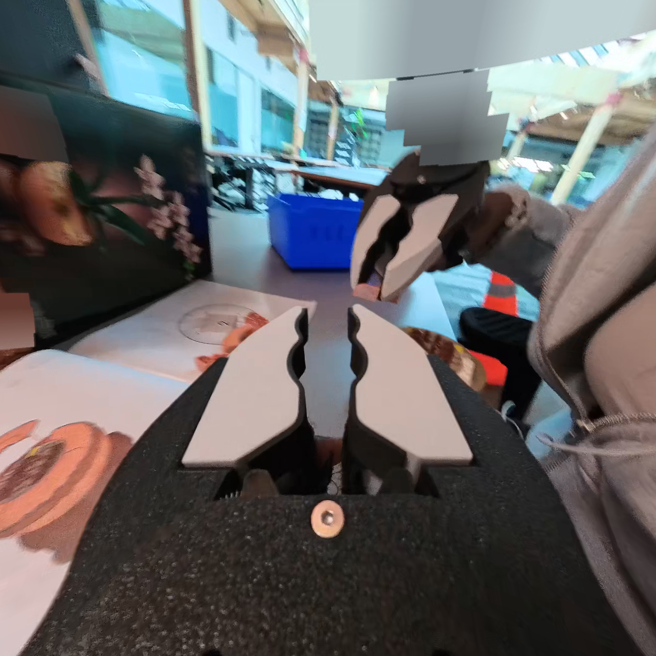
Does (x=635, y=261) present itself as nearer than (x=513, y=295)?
Yes

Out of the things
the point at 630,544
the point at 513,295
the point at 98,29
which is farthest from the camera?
the point at 98,29

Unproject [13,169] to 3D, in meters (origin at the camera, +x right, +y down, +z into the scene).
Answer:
(-0.212, -0.106, 0.185)

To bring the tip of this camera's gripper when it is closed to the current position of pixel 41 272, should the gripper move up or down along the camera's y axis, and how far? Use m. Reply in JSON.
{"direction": "up", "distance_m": 0.035}

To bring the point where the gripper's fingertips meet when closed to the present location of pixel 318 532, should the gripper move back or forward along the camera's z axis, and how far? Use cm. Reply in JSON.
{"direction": "back", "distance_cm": 9.5}

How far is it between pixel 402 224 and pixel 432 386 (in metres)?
0.180

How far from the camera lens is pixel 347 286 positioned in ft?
1.517

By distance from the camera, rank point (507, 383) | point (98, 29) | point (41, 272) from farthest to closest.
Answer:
point (98, 29), point (507, 383), point (41, 272)

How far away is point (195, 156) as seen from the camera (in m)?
0.329

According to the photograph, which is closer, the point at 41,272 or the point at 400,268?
the point at 400,268

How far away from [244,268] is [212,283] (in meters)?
0.086

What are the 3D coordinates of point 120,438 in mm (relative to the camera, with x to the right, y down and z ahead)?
(-125, 67, 165)

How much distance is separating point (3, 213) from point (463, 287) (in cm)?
293.9

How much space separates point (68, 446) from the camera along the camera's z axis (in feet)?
0.520

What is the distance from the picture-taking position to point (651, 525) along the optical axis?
0.473 ft

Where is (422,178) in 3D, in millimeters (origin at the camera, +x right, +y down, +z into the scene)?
(74, -118, 218)

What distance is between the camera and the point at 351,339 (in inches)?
5.06

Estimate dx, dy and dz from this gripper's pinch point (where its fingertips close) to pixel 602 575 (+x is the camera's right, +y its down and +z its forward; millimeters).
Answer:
(178, 170, 35)

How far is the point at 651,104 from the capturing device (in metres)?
4.545

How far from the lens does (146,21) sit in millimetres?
3757

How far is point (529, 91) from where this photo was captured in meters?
4.828

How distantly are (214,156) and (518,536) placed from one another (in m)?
3.494

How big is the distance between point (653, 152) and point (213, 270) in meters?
0.467

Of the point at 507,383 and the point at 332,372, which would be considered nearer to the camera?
the point at 332,372

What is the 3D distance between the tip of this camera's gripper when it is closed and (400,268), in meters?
0.075

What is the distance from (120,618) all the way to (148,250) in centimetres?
33.7

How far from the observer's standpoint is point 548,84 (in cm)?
466.2
